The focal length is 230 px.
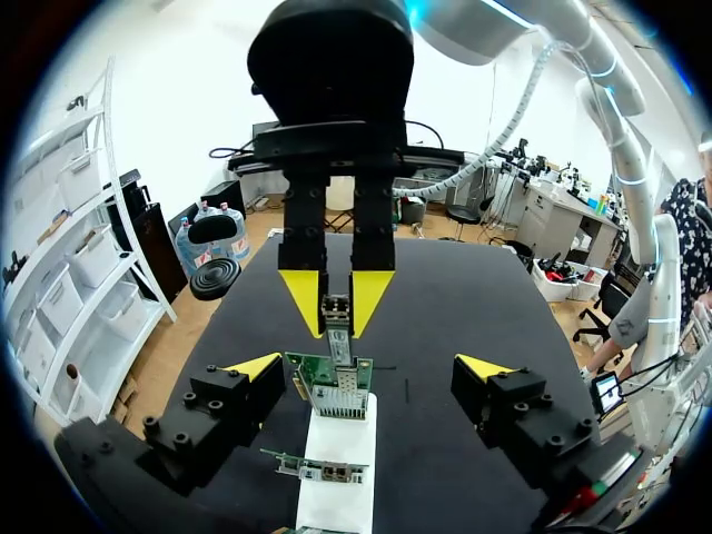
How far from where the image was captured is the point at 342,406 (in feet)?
0.691

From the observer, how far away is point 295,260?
0.380ft

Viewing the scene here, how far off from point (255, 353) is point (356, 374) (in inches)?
9.09

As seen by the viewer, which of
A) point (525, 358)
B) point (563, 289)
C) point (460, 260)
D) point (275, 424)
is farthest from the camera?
point (563, 289)

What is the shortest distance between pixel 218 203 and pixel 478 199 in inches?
106.55

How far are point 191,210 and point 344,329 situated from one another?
8.098ft

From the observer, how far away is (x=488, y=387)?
69 mm

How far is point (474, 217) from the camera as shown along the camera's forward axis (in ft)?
5.840

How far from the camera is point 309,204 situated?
0.385 ft

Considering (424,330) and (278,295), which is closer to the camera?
(424,330)

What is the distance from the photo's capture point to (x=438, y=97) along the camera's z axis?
2058mm

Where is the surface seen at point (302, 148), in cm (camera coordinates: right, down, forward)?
(-3.4, -6.5, 10.7)

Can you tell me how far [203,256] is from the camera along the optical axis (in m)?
1.548

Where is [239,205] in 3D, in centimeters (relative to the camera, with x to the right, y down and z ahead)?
(-136.9, -71.8, 218.5)

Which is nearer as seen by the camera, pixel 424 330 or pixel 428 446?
pixel 428 446

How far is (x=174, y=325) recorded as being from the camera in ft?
3.870

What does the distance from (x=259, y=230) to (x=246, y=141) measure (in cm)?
136.4

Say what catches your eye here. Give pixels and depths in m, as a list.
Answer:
- optical module (336, 314): 0.119 m
- circuit board (317, 373): 0.174 m
